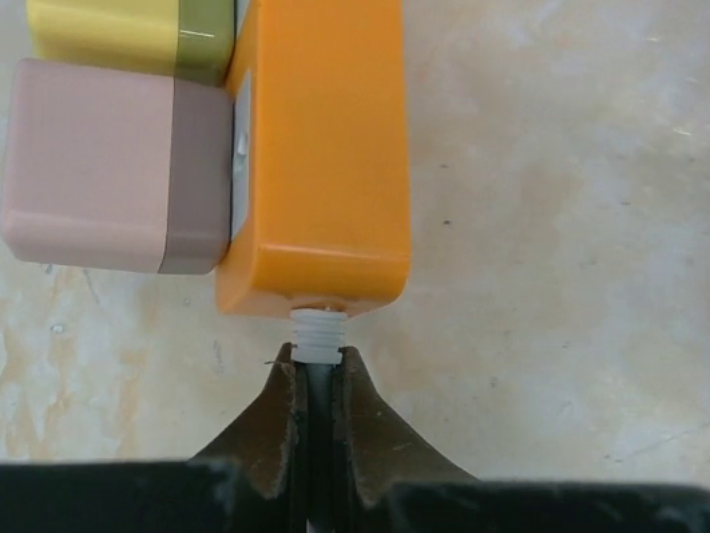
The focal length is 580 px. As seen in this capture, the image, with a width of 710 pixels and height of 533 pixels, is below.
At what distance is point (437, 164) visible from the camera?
17.5 centimetres

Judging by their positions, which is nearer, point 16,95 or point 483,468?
point 16,95

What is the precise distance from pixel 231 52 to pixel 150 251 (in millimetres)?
48

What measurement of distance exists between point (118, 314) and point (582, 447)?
0.519ft

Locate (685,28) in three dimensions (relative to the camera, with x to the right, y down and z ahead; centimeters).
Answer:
(8.8, -6.3, 15.9)

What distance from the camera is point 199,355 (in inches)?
7.67

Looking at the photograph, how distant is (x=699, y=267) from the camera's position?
15.5cm

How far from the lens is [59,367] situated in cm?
21.1

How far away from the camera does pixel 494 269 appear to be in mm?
170

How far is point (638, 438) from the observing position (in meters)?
0.158

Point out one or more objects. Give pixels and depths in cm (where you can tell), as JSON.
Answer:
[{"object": "short white cord", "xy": [317, 324]}, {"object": "orange power strip", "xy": [322, 126], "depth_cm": 11.0}, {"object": "yellow plug", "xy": [130, 18], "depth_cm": 11.9}, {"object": "pink plug", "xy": [112, 168], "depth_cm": 11.2}]

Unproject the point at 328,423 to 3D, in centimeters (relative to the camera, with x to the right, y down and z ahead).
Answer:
(-0.5, 3.1, 11.3)

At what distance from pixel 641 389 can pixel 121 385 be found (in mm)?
168

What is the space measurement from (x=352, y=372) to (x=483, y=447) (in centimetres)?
6.6

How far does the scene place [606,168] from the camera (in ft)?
0.534

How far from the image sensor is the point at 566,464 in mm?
162

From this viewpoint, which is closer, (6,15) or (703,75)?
(703,75)

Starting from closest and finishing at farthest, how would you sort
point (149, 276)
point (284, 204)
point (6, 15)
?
1. point (284, 204)
2. point (149, 276)
3. point (6, 15)
